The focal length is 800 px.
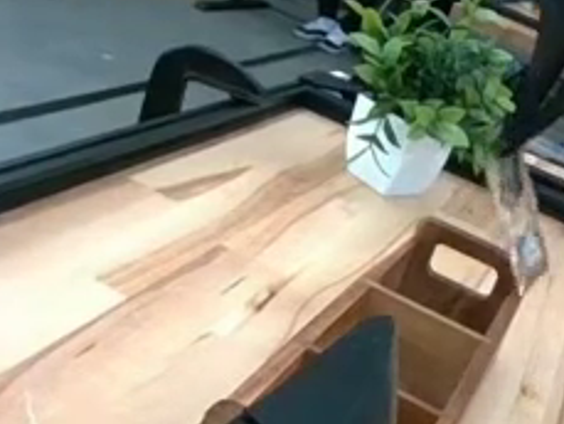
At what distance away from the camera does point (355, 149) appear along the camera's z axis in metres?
0.670

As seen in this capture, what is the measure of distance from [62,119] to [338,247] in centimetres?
239.8

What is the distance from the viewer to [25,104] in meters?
2.793

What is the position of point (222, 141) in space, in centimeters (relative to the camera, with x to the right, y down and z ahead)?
(-4.5, -5.7, 66.9)

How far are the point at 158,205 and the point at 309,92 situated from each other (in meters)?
0.322

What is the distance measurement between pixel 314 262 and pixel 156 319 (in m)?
0.132

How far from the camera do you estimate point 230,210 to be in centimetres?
55.6

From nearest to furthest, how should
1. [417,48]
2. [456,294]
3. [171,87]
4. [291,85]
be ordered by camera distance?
[456,294], [417,48], [171,87], [291,85]

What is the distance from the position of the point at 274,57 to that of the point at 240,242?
3.507m

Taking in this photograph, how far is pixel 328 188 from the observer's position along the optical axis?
0.644 metres

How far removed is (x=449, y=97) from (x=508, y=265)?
0.706 ft

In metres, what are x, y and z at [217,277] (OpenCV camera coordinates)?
(-0.035, 0.038, 0.474)

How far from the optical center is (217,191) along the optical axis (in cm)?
58.0

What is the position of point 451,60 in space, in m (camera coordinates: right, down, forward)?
(0.135, -0.121, 0.625)

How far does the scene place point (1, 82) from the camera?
2.919 metres

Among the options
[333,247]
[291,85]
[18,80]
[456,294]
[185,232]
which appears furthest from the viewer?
[18,80]

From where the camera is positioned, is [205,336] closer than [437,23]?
Yes

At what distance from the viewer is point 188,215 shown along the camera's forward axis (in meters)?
0.533

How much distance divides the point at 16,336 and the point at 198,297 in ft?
0.327

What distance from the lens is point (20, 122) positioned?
267.3 centimetres

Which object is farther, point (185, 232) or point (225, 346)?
point (185, 232)

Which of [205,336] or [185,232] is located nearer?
[205,336]

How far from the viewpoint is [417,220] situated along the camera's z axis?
634 millimetres
